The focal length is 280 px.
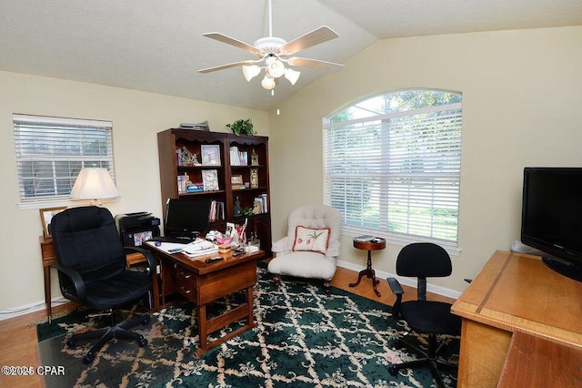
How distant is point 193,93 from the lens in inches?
147

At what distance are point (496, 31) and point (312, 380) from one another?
3358 mm

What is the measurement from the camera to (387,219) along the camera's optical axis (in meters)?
3.63

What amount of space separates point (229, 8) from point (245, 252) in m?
2.10

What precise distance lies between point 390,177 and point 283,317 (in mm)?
2120

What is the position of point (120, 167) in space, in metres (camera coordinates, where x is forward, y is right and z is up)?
(3.33, -2.04, 0.32)

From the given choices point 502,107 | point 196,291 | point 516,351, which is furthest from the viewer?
point 502,107

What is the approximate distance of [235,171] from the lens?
450 cm

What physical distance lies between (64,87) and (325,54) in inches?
113

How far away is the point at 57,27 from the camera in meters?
2.25

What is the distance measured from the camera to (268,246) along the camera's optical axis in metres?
4.61

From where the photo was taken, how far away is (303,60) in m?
1.94

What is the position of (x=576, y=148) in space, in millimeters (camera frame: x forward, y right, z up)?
(2279, 2340, 368)

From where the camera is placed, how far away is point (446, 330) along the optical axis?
1741 mm

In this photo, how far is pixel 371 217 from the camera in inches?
149

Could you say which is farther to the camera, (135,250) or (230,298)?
(230,298)

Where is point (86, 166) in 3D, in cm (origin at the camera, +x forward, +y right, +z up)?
(318, -233, 32)

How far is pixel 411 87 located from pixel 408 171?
0.96 m

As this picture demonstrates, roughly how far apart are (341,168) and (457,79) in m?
1.73

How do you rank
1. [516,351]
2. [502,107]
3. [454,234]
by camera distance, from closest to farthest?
[516,351] < [502,107] < [454,234]

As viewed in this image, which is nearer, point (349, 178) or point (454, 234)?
point (454, 234)

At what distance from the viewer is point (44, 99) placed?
2.85 m

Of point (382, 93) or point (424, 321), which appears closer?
point (424, 321)
